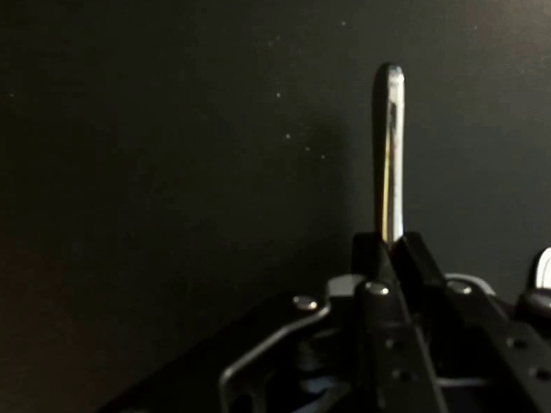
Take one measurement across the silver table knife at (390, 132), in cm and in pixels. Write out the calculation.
Real size ≈ 5.9 cm
Endpoints: (389, 244), (392, 66)
Apparent size = √((392 - 389)² + (244 - 66)²) = 178 px
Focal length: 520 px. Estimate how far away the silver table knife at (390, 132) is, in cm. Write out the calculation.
Depth = focal length × real size / apparent size = 520 × 5.9 / 178 = 17.2 cm
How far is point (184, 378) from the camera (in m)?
0.095
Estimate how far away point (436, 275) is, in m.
0.138
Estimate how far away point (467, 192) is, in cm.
20.5
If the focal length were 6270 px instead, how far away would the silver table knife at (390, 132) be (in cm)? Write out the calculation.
Depth = focal length × real size / apparent size = 6270 × 5.9 / 178 = 207.8 cm
